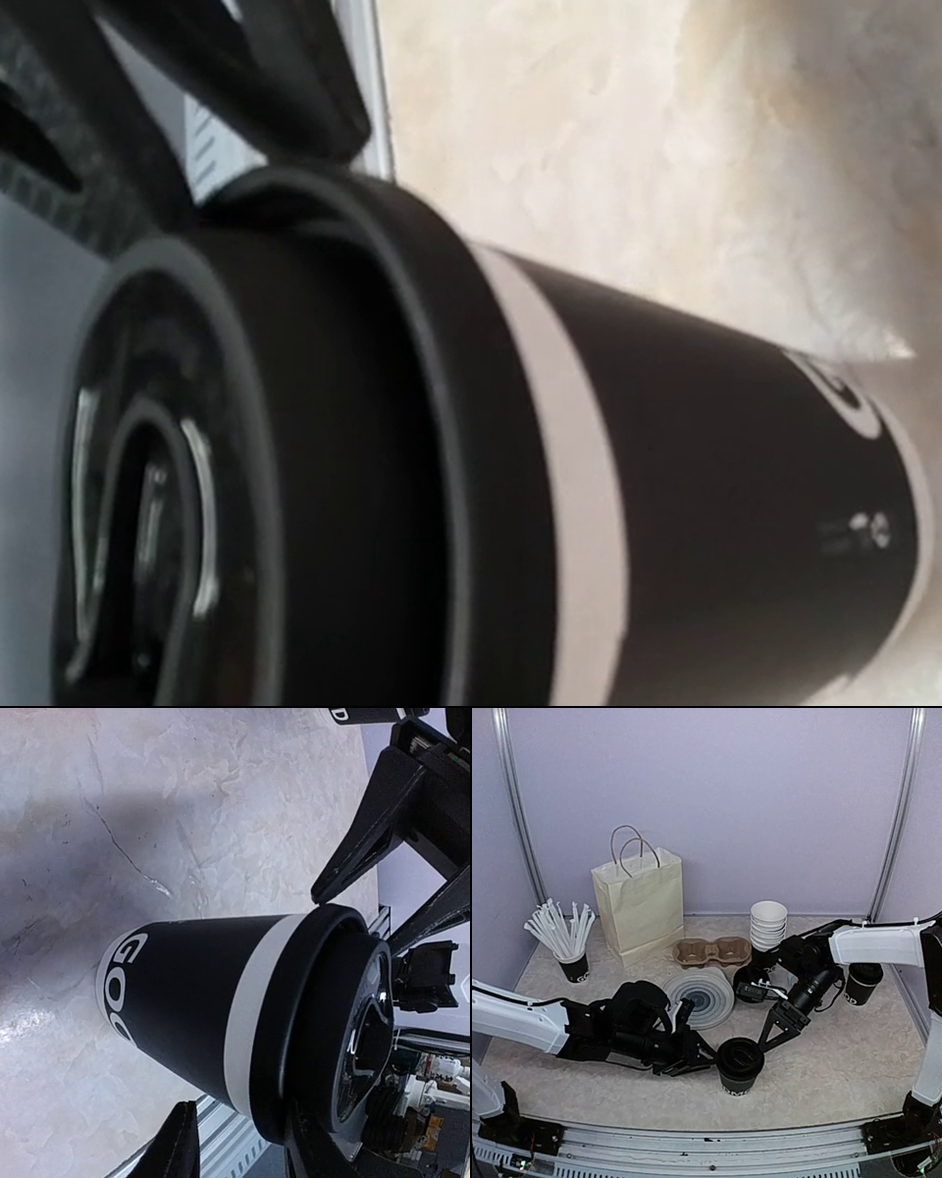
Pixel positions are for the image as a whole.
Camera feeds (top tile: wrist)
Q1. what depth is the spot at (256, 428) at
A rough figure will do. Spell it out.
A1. eight centimetres

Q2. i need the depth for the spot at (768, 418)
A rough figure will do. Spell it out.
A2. twelve centimetres

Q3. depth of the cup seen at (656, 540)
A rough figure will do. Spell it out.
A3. nine centimetres

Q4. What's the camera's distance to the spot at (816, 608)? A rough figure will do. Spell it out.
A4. twelve centimetres

